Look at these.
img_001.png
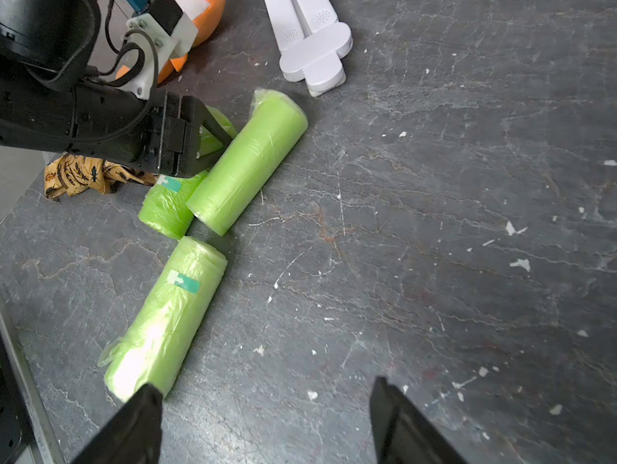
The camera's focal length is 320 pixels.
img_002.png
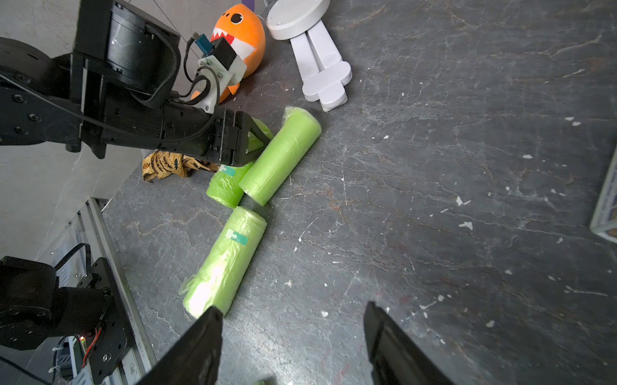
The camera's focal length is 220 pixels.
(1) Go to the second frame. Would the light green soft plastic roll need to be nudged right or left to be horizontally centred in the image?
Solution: right
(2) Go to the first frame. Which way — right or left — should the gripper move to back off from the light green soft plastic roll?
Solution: right
